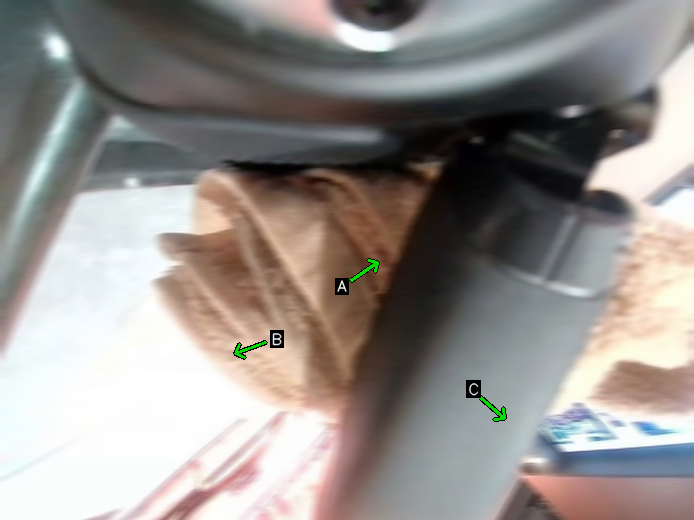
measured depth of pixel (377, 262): 7.7 cm
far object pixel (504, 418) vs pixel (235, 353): pixel (235, 353)
